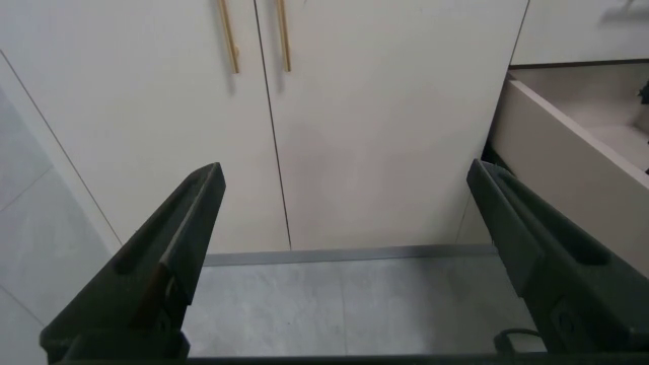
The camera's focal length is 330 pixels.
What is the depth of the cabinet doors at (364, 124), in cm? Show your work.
True span ≈ 40.6 cm
Opposite edges: (274, 124), (489, 124)
Span in the image = 489 - 274 = 215 px
Depth = focal length · true span / span in the image = 330 · 40.6 / 215 = 62.3 cm
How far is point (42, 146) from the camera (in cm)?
62.9
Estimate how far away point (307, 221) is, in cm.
76.9
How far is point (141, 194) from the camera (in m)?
0.706
